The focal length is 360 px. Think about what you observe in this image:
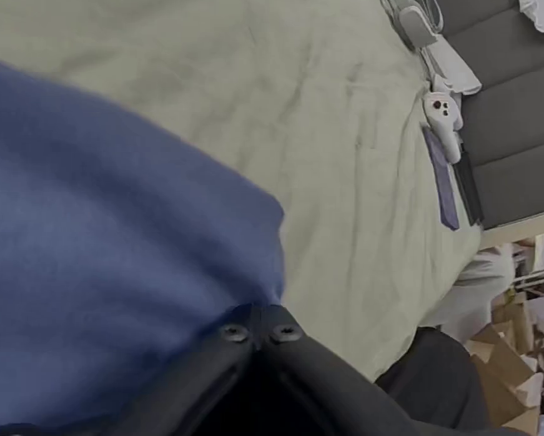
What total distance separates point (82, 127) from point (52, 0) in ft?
0.232

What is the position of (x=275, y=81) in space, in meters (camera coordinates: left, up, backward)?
(-0.003, 0.091, -0.225)

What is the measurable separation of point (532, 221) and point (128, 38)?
0.871 metres

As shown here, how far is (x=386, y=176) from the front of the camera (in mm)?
335

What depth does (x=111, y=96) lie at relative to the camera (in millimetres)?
130

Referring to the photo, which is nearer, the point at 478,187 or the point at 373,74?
the point at 373,74

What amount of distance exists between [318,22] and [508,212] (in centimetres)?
67.7

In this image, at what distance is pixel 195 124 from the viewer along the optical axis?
16.3 centimetres

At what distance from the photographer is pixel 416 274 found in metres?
0.339

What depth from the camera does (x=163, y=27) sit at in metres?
0.158

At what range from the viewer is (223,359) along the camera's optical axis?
0.085 meters

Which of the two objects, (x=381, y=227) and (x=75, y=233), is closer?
(x=75, y=233)

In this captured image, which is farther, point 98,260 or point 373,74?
point 373,74

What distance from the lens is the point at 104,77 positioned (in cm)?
12.8

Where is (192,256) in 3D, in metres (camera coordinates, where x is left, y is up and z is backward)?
(0.026, -0.013, -0.118)

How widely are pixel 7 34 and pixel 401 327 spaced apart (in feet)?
1.068

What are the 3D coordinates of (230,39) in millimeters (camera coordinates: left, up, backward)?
(26, 109, -198)

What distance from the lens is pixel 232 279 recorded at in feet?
0.406

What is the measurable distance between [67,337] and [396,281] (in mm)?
265

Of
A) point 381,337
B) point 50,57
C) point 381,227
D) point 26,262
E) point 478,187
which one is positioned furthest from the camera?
point 478,187

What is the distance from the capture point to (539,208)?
0.671 m

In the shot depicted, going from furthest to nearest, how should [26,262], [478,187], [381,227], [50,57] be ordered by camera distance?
[478,187] → [381,227] → [50,57] → [26,262]
